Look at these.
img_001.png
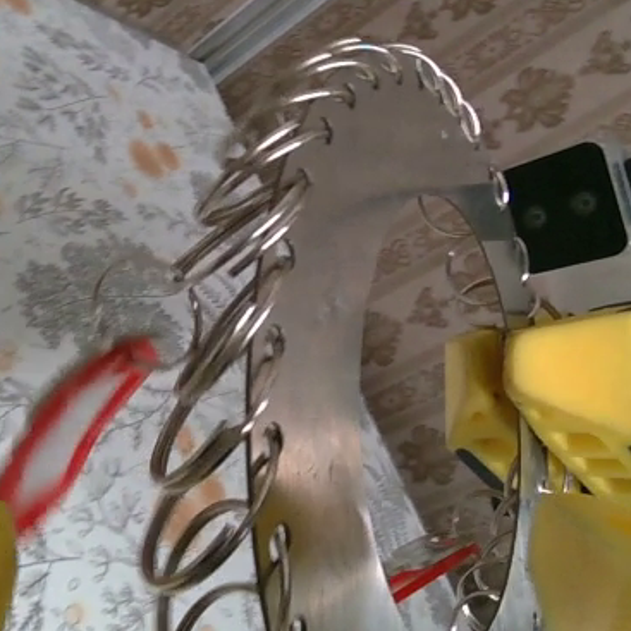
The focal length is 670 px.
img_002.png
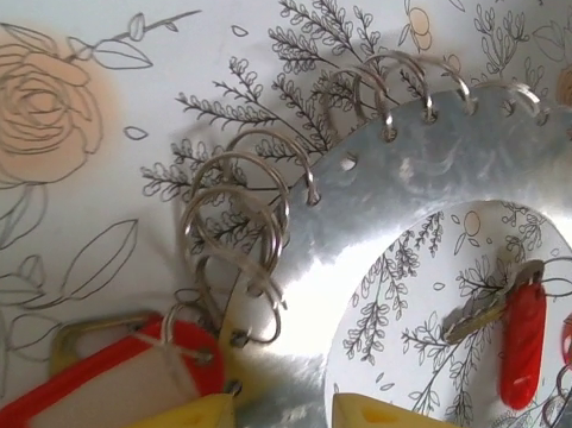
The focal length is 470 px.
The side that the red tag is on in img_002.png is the right.
